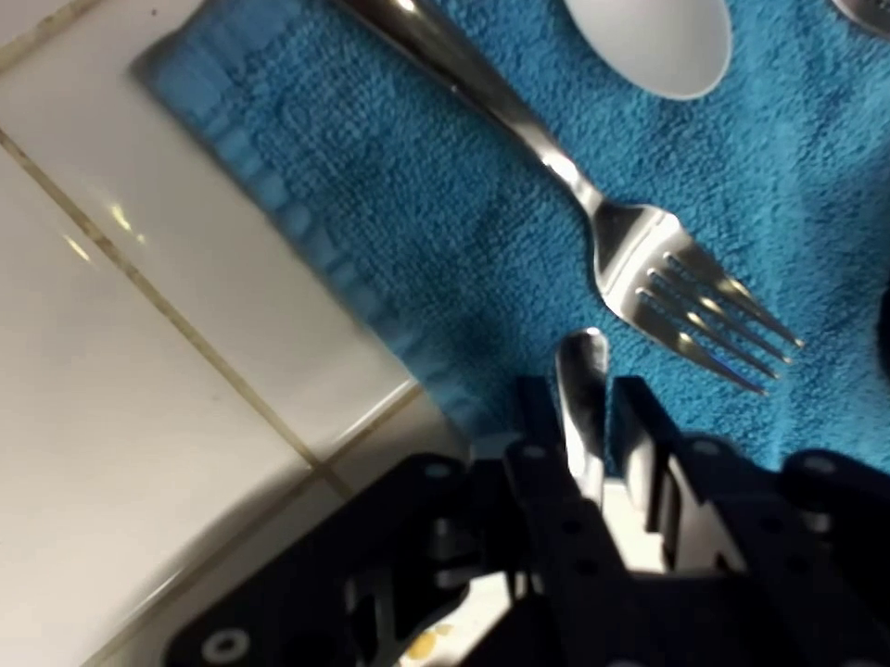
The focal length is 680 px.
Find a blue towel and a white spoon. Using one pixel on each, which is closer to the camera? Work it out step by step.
Blue towel: at (854, 135), depth ~ 19.3 cm
White spoon: at (661, 40), depth ~ 16.6 cm
Comparison: 16.6 < 19.3
Closer to the camera: white spoon
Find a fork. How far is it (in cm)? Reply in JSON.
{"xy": [661, 279], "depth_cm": 18.3}
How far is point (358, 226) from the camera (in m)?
0.159
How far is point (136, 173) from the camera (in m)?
0.146
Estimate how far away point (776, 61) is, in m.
0.185
